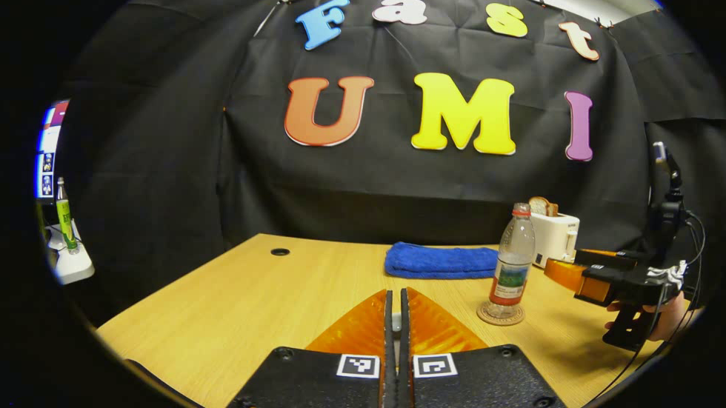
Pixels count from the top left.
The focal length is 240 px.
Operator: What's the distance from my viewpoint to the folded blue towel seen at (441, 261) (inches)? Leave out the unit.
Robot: 19.9
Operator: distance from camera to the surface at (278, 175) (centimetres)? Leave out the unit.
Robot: 72.3
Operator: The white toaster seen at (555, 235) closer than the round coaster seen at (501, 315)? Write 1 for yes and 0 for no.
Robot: 0
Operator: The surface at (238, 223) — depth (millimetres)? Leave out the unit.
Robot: 780
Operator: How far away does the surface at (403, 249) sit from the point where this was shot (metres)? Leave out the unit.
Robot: 0.574
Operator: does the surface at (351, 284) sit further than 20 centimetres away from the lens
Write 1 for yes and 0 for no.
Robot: 1
